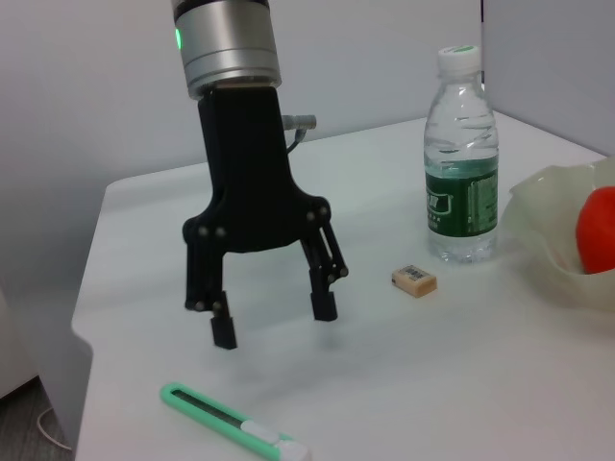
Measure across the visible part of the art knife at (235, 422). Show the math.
Actual span ≈ 1.7 cm
Edges: (228, 438), (240, 413)
Span in the image = √((240 − 228)² + (438 − 413)²) = 28 px
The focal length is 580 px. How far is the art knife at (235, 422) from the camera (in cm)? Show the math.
Depth = focal length × actual span / span in the image = 580 × 1.7 / 28 = 35.2 cm
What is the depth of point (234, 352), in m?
0.437
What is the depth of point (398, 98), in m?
0.925
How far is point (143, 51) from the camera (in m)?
0.820
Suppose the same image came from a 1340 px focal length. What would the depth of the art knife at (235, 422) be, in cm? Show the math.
Depth = focal length × actual span / span in the image = 1340 × 1.7 / 28 = 81.4 cm
